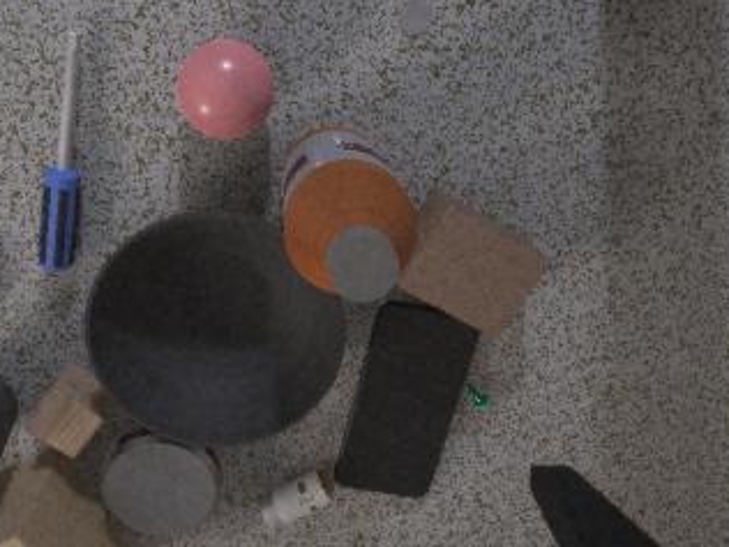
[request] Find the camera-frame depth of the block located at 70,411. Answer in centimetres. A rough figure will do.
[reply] 45 cm.
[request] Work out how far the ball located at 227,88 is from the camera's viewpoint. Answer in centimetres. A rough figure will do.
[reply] 37 cm.
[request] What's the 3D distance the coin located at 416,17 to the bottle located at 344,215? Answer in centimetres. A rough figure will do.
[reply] 17 cm.
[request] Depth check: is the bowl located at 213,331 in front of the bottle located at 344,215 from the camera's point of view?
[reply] No.
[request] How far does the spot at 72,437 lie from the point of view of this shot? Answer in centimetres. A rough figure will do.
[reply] 45 cm.
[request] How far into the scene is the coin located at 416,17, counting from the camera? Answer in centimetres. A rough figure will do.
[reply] 42 cm.
